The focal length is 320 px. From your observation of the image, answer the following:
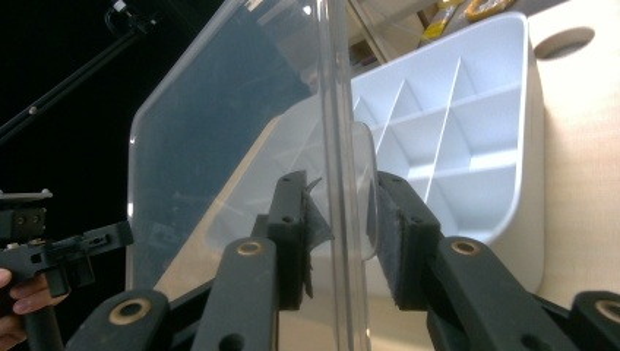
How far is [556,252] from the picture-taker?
7.93 inches

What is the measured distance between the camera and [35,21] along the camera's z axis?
3.690ft

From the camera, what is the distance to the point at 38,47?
113.2 cm

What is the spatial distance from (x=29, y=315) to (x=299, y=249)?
14.94 inches

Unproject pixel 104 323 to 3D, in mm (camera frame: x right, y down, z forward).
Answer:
(-35, 26, 55)

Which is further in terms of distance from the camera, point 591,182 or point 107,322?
point 591,182

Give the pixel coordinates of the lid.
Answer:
(234, 116)

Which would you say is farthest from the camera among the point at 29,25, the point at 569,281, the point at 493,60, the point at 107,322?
the point at 29,25

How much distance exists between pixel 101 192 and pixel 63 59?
0.513 meters

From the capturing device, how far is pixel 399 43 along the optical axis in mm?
1799

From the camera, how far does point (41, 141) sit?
1.128 meters

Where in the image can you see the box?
[468, 125]

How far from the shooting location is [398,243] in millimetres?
79

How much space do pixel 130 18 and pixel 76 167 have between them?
633 mm

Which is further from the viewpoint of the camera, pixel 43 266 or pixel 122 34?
pixel 122 34

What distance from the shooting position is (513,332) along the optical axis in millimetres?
49

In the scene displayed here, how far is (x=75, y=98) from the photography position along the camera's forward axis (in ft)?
3.884

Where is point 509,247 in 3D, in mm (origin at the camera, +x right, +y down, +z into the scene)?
(101, 37, 160)

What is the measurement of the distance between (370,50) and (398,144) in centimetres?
181.1
